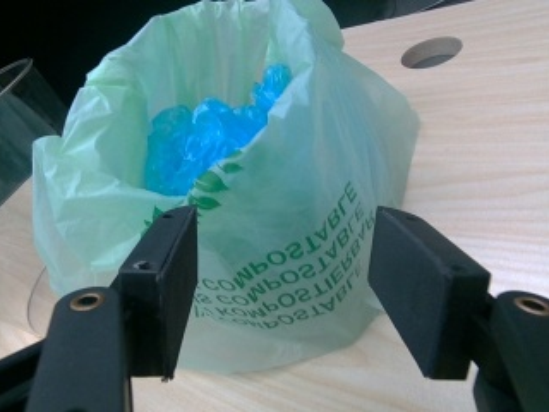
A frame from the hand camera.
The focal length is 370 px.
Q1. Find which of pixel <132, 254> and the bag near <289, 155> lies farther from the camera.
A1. the bag near <289, 155>

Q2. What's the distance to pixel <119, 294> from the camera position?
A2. 2.5 inches

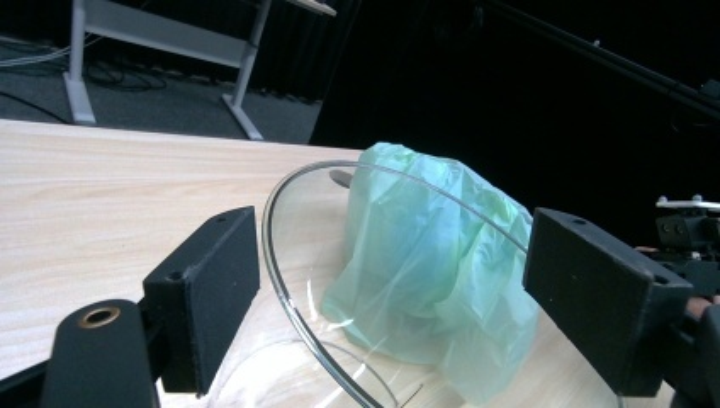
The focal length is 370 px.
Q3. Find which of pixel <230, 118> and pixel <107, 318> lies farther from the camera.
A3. pixel <230, 118>

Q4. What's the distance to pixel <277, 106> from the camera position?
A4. 98.9 inches

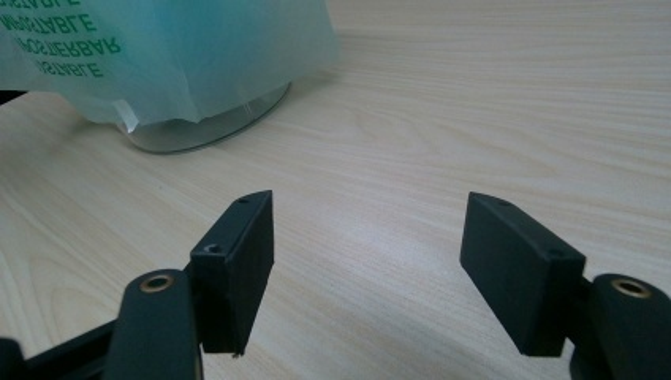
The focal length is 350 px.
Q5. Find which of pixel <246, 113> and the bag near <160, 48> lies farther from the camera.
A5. pixel <246, 113>

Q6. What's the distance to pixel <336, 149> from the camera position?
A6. 8.2 inches

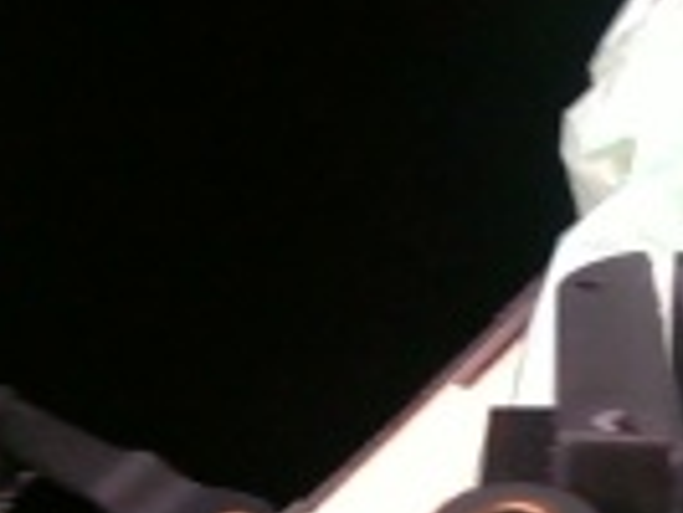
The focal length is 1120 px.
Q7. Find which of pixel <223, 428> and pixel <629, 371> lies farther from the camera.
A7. pixel <223, 428>

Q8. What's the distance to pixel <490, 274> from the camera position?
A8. 45.7 inches

